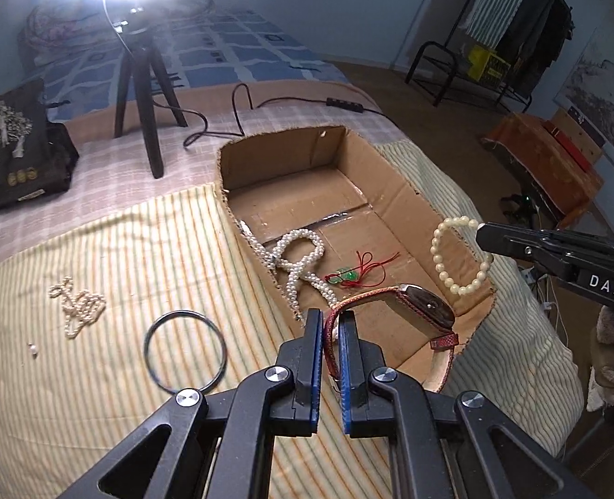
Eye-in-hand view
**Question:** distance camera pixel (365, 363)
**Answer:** 86 mm

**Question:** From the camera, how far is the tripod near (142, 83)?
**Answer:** 237 mm

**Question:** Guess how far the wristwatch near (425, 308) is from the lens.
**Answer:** 110 mm

